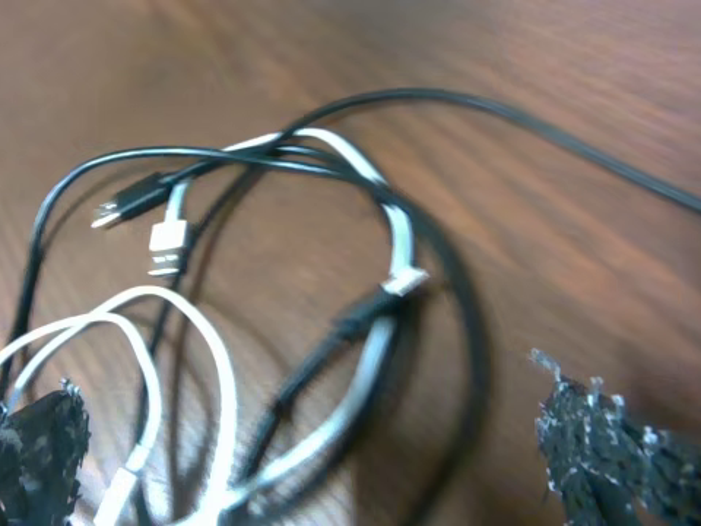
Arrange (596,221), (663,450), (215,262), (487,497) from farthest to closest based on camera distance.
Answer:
1. (215,262)
2. (596,221)
3. (487,497)
4. (663,450)

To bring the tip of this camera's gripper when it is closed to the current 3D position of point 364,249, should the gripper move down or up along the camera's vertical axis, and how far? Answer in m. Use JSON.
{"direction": "up", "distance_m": 0.040}

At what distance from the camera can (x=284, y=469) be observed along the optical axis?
15.6 cm

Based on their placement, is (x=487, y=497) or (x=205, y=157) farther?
(x=205, y=157)

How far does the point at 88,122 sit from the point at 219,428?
194mm

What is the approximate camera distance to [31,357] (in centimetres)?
19.2

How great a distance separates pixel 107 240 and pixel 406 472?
16.5 centimetres

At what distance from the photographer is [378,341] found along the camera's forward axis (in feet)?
0.55

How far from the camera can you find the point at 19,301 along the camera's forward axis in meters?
0.21

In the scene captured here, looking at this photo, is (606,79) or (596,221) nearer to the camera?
(596,221)

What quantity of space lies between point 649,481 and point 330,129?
0.593 ft

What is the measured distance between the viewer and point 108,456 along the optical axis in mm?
167

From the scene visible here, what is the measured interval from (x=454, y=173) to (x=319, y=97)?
0.08 m

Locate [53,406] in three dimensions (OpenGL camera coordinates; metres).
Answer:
(-0.054, -0.026, -0.080)

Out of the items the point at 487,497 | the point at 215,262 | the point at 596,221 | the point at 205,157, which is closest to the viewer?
the point at 487,497

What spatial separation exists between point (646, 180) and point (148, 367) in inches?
7.70

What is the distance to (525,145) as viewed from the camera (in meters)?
0.20

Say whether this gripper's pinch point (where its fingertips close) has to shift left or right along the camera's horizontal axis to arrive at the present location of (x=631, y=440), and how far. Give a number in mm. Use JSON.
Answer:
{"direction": "right", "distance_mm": 51}

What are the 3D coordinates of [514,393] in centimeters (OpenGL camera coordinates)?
(5.1, -4.1, -15.5)

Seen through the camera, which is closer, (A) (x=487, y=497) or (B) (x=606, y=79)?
(A) (x=487, y=497)

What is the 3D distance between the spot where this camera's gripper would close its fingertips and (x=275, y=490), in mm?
73

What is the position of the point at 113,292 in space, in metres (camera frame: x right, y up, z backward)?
(-0.105, -0.013, -0.199)

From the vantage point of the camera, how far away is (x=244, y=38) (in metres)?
0.26

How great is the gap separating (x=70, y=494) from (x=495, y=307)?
135 millimetres

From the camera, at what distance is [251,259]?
19.4cm

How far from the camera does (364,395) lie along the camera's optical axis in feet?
0.53

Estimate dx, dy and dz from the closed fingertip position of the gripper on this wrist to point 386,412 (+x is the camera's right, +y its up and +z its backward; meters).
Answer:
(0.022, -0.015, -0.065)
